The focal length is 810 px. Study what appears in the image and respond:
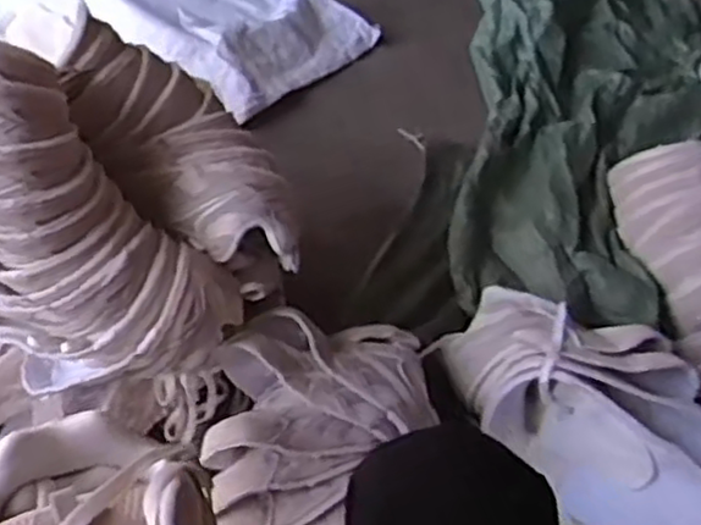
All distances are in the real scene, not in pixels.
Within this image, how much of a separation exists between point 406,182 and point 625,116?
0.410m

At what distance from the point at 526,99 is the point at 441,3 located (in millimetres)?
409

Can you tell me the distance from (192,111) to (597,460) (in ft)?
1.865

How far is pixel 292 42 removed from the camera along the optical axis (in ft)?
4.672

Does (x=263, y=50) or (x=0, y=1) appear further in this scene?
(x=263, y=50)

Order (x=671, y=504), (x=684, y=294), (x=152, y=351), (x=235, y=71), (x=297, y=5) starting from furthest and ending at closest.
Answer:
(x=297, y=5) → (x=235, y=71) → (x=684, y=294) → (x=671, y=504) → (x=152, y=351)

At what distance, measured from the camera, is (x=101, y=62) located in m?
0.802

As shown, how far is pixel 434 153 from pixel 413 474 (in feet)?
2.842

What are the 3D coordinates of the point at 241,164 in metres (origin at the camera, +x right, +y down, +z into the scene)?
(-0.113, -0.100, 0.823)

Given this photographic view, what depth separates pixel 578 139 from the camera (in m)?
1.315

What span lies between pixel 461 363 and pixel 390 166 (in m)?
0.455

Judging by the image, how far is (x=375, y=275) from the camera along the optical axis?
1243 millimetres

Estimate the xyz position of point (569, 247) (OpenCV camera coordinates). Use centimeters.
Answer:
(28.5, -2.0, 112.6)

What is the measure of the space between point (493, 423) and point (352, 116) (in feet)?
2.070

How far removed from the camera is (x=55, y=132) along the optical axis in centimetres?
70.1

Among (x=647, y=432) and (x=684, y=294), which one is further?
(x=684, y=294)

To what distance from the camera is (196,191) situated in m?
0.813

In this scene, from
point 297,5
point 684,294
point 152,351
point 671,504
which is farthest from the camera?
point 297,5

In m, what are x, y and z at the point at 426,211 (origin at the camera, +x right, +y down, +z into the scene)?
(0.111, -0.076, 1.261)

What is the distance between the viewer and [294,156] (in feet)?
4.454

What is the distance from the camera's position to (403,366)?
884 millimetres

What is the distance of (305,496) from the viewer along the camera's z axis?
0.749 meters
